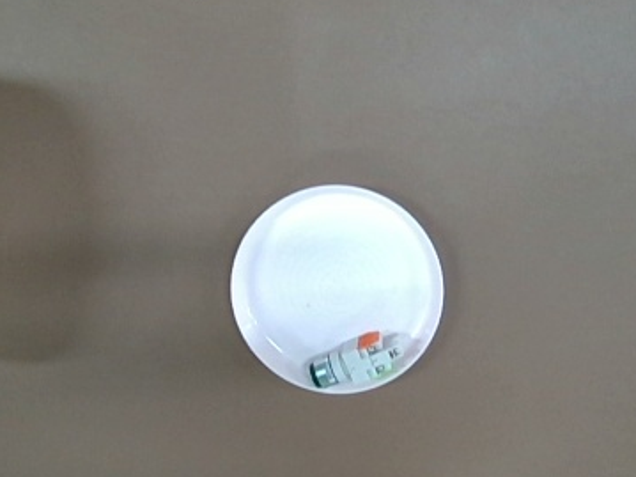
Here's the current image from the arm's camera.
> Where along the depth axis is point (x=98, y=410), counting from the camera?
Roughly 655 millimeters.
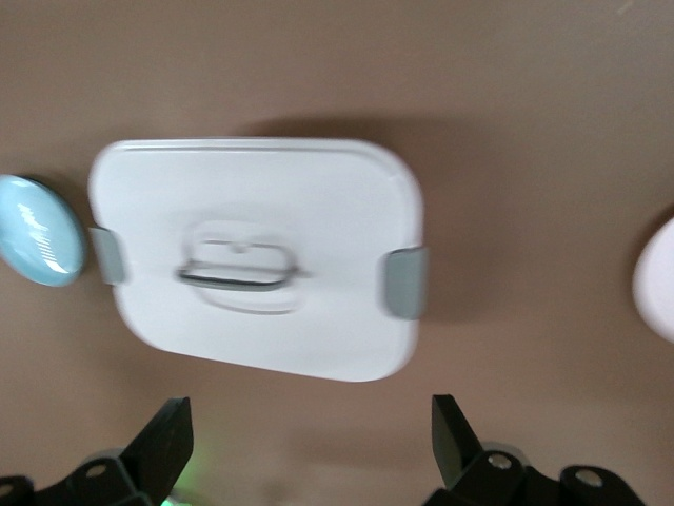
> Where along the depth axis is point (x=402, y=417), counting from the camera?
Roughly 610 millimeters.
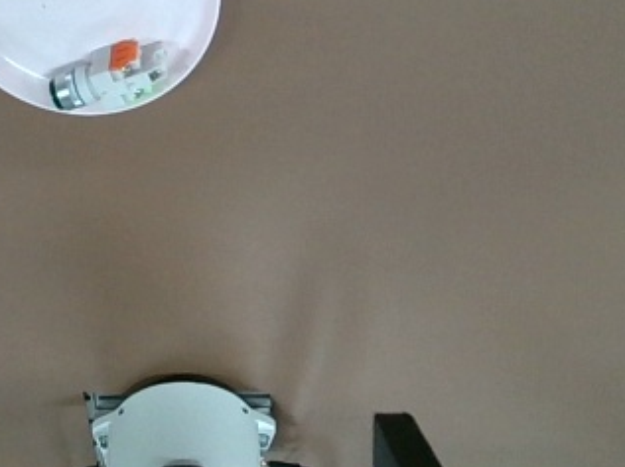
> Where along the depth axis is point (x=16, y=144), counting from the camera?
Roughly 556 millimeters.
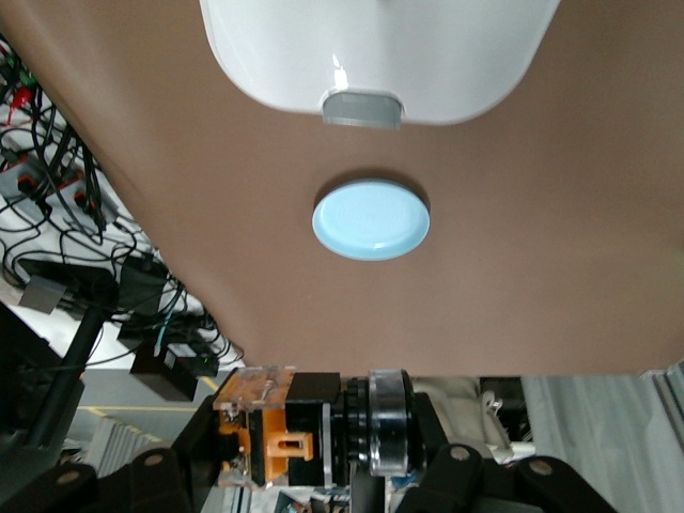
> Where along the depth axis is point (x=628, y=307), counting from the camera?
Roughly 875 millimeters.
